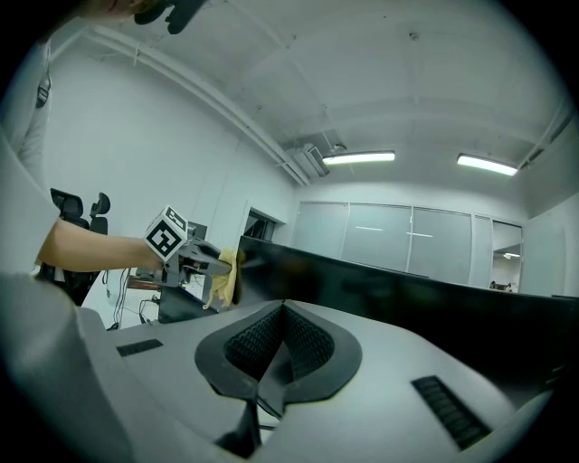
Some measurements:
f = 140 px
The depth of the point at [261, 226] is 316 centimetres.
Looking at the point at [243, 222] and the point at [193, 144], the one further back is the point at [243, 222].
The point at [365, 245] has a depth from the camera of 226 centimetres.
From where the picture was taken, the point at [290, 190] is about 330 centimetres away.
